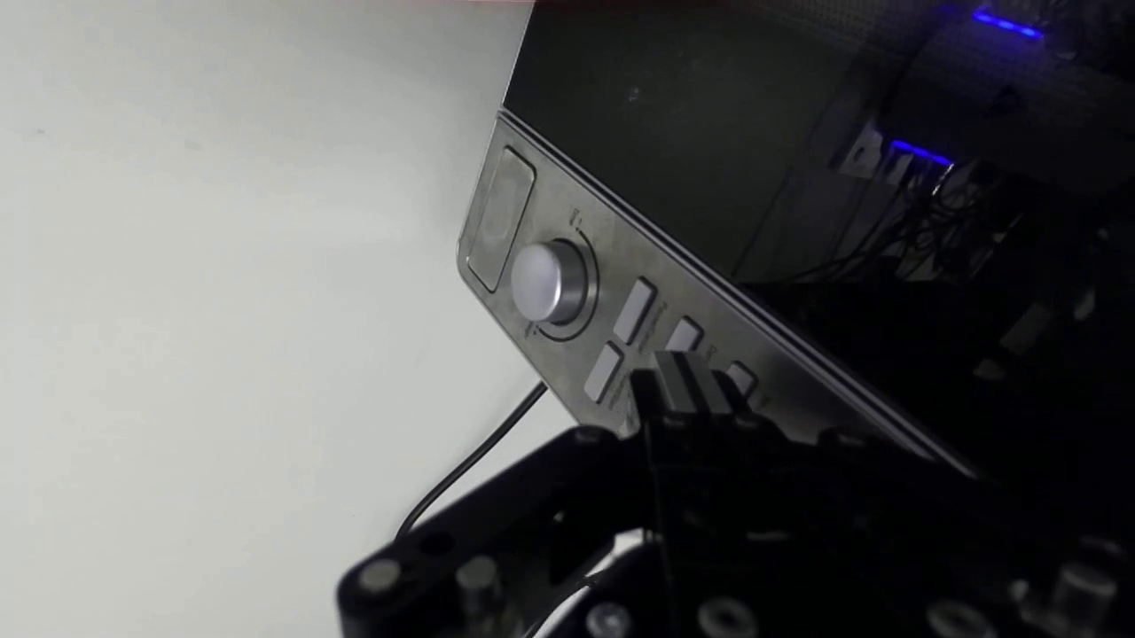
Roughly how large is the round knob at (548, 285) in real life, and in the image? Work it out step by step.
True span ≈ 2.9 cm
Edge pixels: (548, 242), (548, 321)
Span in the image = 321 - 242 = 79 px
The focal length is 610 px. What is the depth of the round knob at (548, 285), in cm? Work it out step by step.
Depth = focal length × true span / span in the image = 610 × 2.9 / 79 = 22.4 cm
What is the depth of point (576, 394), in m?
0.228
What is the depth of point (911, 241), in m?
0.142
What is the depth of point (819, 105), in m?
0.155
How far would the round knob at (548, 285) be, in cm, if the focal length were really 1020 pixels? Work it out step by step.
Depth = focal length × true span / span in the image = 1020 × 2.9 / 79 = 37.4 cm
